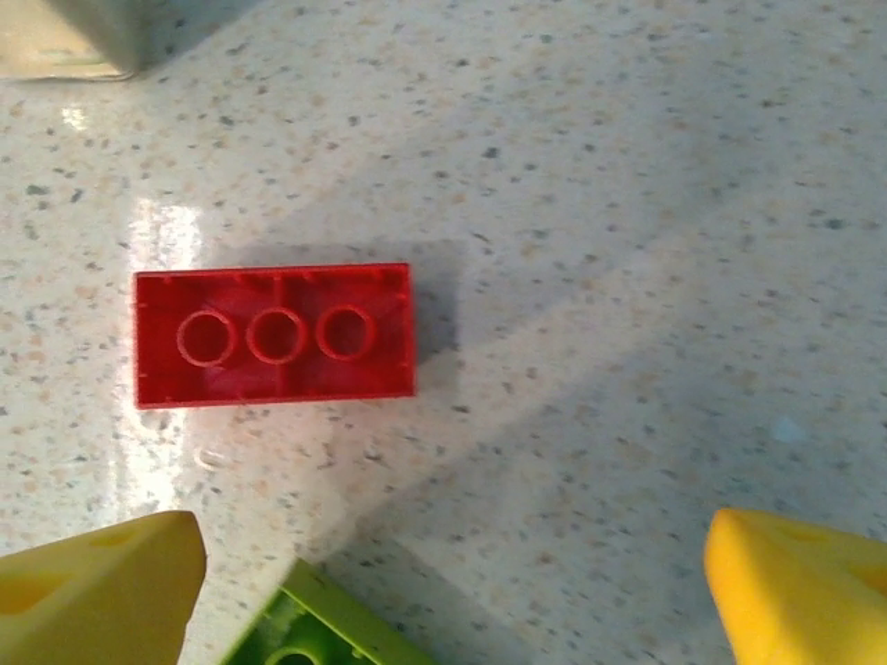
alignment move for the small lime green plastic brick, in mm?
32 mm left, 43 mm down.

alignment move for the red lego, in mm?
51 mm left, 17 mm up.

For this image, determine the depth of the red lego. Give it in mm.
125 mm.

